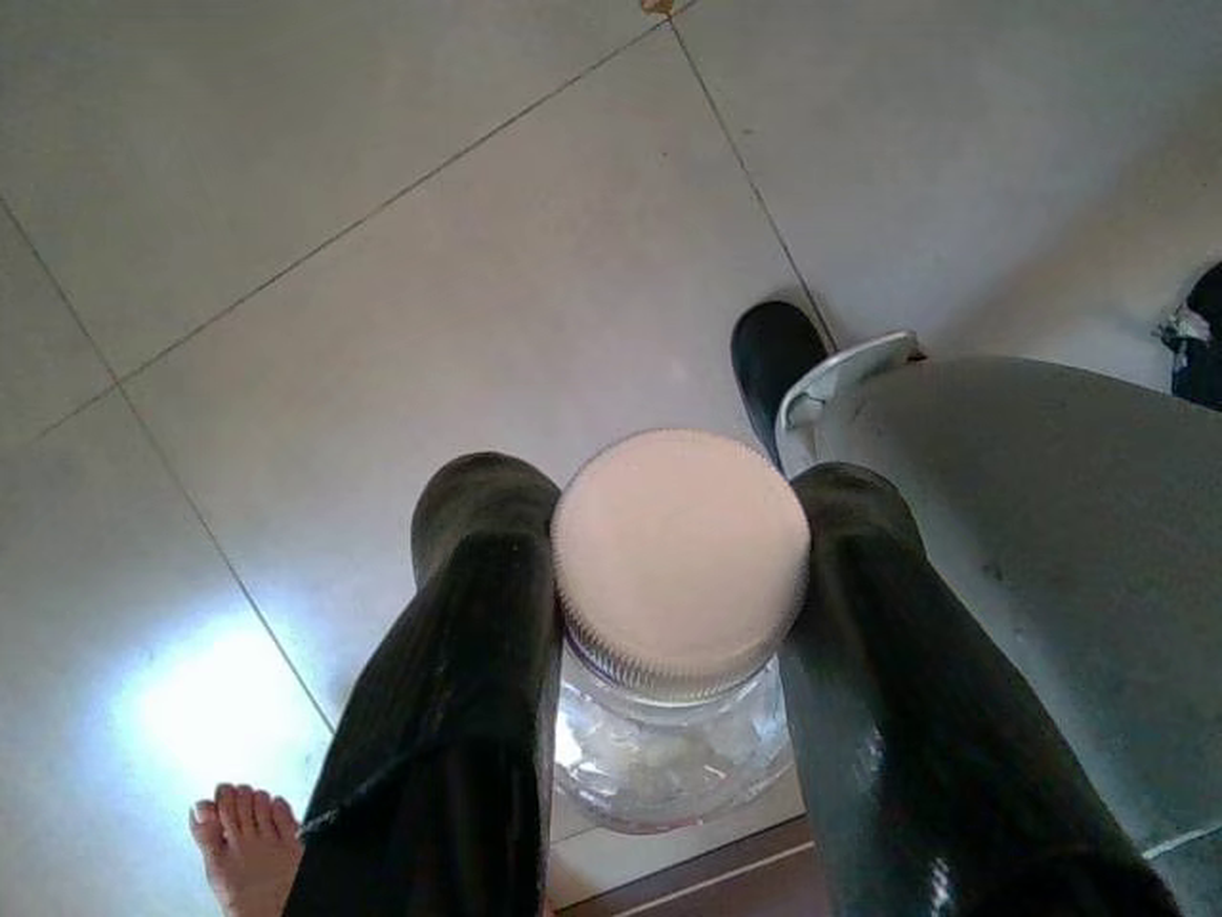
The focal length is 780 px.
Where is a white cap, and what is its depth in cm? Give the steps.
Pixel: (680, 535)
Endpoints: (680, 430), (680, 700)
Size in the image = 700 - 430 = 270 px
True size ≈ 2.9 cm
Depth = focal length · true size / size in the image = 780 · 2.9 / 270 = 8.4 cm
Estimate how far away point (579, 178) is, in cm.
59.6
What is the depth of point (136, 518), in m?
0.72
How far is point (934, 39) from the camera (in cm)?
53.8
